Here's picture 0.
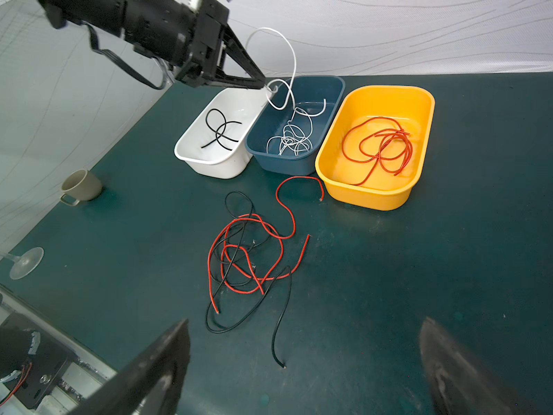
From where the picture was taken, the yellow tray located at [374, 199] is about 34 cm away.
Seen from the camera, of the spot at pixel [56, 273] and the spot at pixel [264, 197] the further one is the spot at pixel [56, 273].
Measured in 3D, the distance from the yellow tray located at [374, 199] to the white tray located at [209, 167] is 33 cm.
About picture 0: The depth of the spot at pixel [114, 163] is 72 cm.
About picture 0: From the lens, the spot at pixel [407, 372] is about 26 cm away.
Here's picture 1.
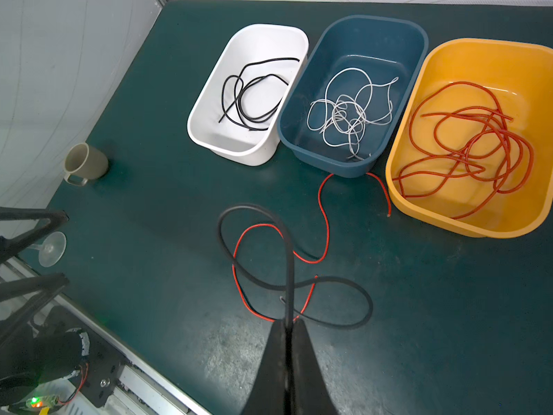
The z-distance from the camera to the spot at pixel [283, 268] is 36 cm.
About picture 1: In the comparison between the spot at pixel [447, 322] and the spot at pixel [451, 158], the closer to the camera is the spot at pixel [447, 322].
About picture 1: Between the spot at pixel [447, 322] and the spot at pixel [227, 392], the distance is 31 cm.
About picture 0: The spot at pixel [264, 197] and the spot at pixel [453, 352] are 41 cm apart.
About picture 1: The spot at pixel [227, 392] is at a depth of 34 cm.
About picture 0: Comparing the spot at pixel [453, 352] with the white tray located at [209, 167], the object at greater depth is the white tray located at [209, 167].
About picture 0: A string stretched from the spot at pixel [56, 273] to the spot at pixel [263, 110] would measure 53 cm.
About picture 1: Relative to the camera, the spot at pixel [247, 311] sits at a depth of 36 cm.
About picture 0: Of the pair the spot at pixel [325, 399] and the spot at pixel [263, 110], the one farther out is the spot at pixel [263, 110].
